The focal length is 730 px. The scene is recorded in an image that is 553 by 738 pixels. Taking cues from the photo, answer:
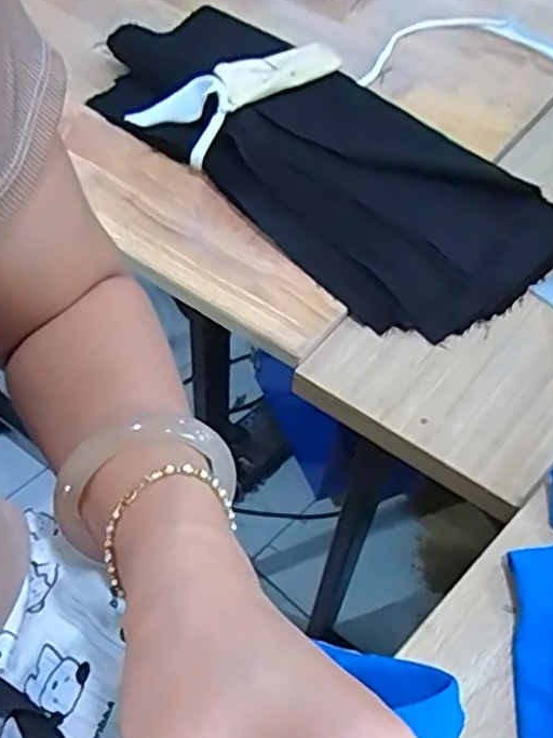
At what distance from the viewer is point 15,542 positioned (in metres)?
0.414

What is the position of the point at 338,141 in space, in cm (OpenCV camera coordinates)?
(5.5, -20.5, 68.3)

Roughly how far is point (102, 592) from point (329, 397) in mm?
241

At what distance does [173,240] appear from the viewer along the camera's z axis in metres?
0.640

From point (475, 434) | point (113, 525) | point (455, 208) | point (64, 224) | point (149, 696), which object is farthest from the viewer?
point (455, 208)

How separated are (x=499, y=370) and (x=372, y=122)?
0.274 metres

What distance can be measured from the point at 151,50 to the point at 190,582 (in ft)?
2.321

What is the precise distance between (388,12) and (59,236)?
758mm

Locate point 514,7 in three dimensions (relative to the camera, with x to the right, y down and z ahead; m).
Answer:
(0.299, -0.453, 0.976)

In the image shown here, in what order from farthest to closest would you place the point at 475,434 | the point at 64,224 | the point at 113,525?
the point at 475,434, the point at 64,224, the point at 113,525

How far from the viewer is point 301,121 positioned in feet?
2.302

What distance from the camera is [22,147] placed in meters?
0.268

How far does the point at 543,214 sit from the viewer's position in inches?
25.31

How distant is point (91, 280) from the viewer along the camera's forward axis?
0.347 m

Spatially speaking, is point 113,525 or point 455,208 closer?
point 113,525

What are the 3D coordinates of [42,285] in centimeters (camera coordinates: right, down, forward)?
(-10.5, -3.6, 32.5)

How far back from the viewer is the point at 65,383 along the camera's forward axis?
0.313 m

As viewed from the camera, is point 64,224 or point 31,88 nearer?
point 31,88

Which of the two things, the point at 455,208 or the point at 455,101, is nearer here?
the point at 455,208

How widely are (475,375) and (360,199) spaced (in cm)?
18.3

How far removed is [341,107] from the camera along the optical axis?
0.729m

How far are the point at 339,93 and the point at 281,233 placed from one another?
0.604 feet

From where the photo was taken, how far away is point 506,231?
0.624m
